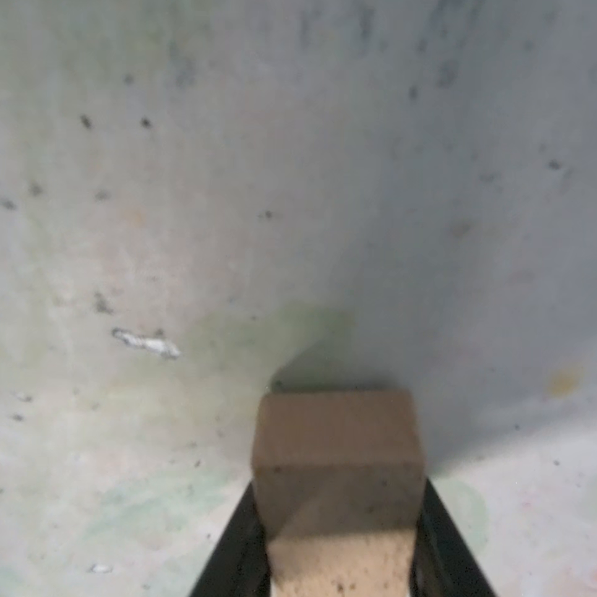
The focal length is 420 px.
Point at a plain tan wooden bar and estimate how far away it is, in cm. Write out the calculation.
Location: (338, 450)
Endpoints: (256, 502), (420, 502)
Apparent size = 420 - 256 = 164 px
Real size ≈ 2.9 cm
Depth = focal length · real size / apparent size = 420 · 2.9 / 164 = 7.4 cm
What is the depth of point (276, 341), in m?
0.076
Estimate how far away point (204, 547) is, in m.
0.110
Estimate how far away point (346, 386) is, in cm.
8.2
